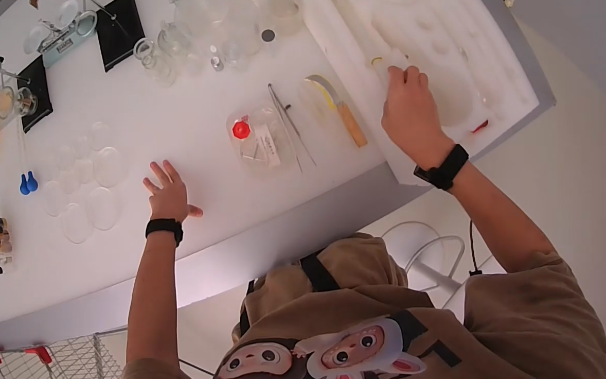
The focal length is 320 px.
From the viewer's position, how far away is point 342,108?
621 mm

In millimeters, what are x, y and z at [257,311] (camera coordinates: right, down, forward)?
(-80, 222, 538)

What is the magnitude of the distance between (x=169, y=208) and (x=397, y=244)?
1061mm

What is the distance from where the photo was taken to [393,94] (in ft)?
1.30

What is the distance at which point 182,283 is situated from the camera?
631 millimetres

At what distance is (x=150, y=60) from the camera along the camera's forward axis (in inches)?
20.34

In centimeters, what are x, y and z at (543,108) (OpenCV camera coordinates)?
(66.3, -19.1, 66.0)

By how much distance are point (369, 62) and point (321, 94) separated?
165 millimetres

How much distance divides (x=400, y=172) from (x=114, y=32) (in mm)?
798

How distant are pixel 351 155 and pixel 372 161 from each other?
4.5cm

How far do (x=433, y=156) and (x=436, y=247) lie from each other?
1.16 metres

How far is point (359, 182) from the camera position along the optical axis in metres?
0.63

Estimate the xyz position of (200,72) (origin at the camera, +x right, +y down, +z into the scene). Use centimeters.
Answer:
(-22.2, -24.5, 61.6)

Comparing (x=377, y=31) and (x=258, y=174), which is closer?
(x=377, y=31)

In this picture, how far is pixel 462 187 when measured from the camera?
1.165 feet

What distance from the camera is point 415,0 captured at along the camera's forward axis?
0.47 meters

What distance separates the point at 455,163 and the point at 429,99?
101 mm

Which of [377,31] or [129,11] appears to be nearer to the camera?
[377,31]

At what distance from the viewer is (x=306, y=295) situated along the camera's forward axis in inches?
17.05

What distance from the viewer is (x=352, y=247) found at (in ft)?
1.81
